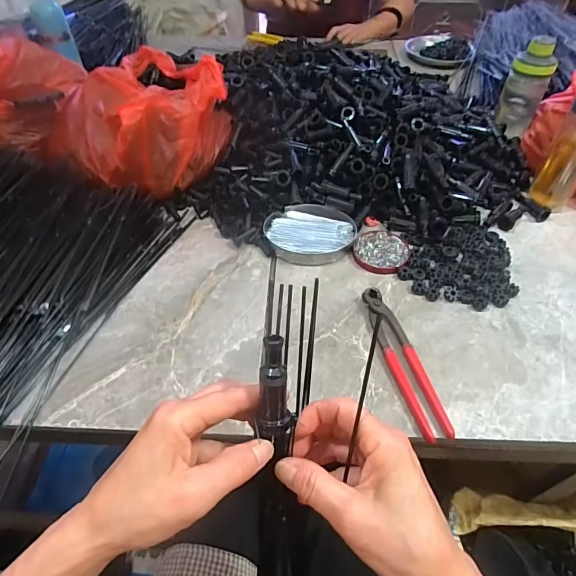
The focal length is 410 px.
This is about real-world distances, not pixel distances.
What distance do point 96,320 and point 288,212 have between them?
319 millimetres

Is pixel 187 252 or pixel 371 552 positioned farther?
pixel 187 252

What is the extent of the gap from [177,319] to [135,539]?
317 millimetres

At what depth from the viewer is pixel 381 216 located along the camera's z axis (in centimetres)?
65.7

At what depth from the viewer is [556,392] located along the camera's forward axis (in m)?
0.459

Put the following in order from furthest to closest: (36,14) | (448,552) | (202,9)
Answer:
(202,9), (36,14), (448,552)

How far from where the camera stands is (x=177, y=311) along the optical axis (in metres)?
0.534

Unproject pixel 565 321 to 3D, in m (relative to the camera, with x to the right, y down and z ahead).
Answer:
(0.357, 0.043, 0.525)

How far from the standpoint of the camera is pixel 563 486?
537 mm

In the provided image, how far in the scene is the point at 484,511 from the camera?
0.593 metres

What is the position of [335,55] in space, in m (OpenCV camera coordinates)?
(0.095, -0.467, 0.817)

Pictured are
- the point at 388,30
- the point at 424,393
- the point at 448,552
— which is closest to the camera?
the point at 448,552

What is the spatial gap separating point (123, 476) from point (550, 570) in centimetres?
63.9

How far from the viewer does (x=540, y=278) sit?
1.873 ft

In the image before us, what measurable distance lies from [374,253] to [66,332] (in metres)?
0.421

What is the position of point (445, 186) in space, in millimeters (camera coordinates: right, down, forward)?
(246, -159, 636)

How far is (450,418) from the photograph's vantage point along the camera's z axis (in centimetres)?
43.2

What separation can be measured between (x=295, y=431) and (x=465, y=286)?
367mm

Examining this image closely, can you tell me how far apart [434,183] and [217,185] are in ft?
1.142

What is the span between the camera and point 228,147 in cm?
70.1

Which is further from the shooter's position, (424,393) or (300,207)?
(300,207)

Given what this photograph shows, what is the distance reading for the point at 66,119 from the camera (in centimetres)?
69.2
